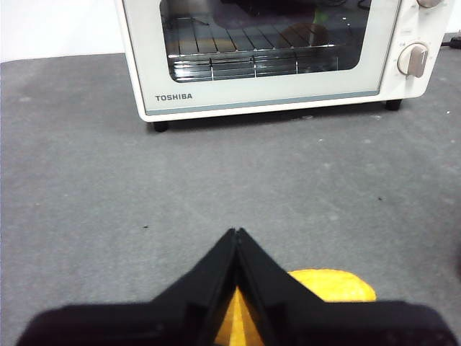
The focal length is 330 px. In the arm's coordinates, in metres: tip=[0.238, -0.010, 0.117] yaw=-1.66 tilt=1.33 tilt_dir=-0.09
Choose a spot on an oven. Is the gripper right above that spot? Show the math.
Oven: at (274, 58)
Spot straight below the gripper: below the picture
Error right in the picture ≈ 0.042 m
Error up in the picture ≈ 0.301 m
Picture right, in the arm's axes = (cos(yaw), sin(yaw)) = (cos(-1.66), sin(-1.66)) = (-0.089, -0.996)
Picture up, in the arm's axes = (-sin(yaw), cos(yaw)) = (0.996, -0.089)
Move = error right × picture right + error up × picture up = 0.042 × (-0.089, -0.996) + 0.301 × (0.996, -0.089) = (0.296, -0.069) m
New position = tip + move = (0.238, -0.010) + (0.296, -0.069) = (0.534, -0.079) m
Distance to move = √(0.296² + (-0.069)²) = 0.304 m
Lined up (within 0.02 m)? 0.304 ≥ 0.02, so no
